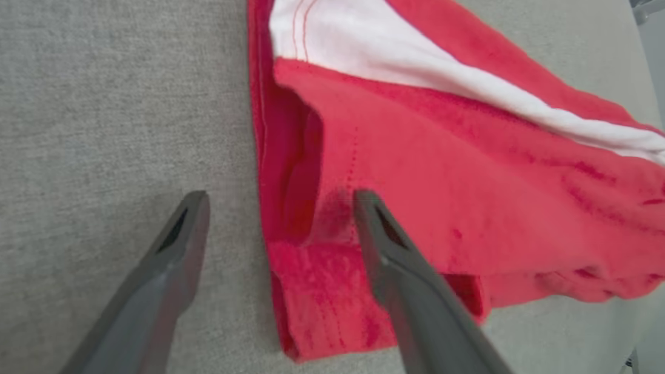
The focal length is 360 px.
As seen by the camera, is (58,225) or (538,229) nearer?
(58,225)

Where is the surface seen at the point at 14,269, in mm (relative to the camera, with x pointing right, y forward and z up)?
(-78, 80, -21)

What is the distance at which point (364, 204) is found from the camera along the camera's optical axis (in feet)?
0.323

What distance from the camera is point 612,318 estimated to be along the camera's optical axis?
331 mm

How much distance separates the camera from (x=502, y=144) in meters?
0.190

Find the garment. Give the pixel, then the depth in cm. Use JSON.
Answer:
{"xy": [468, 151], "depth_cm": 16.0}

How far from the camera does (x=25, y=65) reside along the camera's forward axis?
0.278 ft

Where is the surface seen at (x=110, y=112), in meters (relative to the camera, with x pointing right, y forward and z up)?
(-0.063, 0.097, 0.021)

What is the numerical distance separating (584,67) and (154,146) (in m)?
0.384

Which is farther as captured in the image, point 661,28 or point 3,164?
point 661,28

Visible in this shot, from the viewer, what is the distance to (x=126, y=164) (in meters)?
0.098

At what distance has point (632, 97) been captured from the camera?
0.437 metres

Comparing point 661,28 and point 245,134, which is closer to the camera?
point 245,134

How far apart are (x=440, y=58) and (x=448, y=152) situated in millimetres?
43

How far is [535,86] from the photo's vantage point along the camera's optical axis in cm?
20.9

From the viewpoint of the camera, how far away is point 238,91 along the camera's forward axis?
0.122 metres

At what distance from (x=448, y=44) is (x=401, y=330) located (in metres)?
0.134

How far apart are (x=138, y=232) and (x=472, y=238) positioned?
0.121 m
